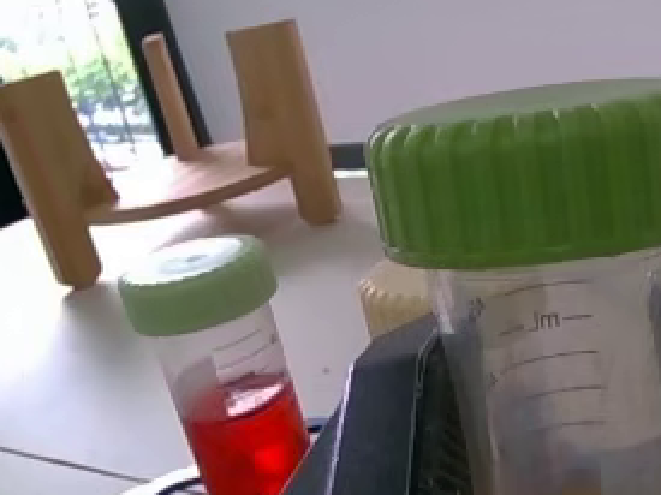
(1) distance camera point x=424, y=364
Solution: 9.3cm
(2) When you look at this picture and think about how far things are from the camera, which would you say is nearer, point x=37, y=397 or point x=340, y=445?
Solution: point x=340, y=445
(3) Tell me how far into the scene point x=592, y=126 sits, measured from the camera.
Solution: 7.6cm
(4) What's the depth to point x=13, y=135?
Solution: 65.4cm
